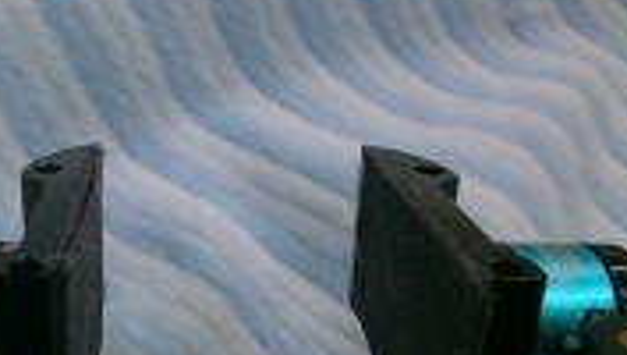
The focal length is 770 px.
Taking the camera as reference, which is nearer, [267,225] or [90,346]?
[90,346]

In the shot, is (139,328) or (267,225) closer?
(139,328)

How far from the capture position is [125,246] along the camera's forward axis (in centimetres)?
13.7

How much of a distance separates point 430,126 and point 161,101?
0.07 meters

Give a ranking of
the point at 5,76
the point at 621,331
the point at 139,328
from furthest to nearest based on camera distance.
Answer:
the point at 5,76, the point at 139,328, the point at 621,331

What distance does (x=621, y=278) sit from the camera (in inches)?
3.40

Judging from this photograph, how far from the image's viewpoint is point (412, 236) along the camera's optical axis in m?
0.09

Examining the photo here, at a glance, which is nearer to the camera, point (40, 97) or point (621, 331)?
point (621, 331)

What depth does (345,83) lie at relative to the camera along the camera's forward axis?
19.5cm

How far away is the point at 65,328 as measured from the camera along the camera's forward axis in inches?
2.79

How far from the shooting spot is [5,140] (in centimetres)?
14.8

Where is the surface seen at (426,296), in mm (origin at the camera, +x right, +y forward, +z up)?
(12, 89, -13)

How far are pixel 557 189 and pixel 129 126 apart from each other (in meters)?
0.10

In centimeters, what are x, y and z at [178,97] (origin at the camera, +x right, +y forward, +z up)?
(-3.1, 17.3, 1.8)

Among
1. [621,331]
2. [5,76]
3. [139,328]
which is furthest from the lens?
[5,76]

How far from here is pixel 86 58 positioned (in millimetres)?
165

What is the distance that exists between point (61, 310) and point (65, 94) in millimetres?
99

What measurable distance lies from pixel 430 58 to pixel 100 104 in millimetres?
90

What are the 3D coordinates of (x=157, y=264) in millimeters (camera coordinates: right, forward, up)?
(-28, 135, -16)

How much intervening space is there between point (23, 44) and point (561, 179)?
0.13 meters

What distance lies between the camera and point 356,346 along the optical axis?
0.441 ft

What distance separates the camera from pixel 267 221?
15.8 cm
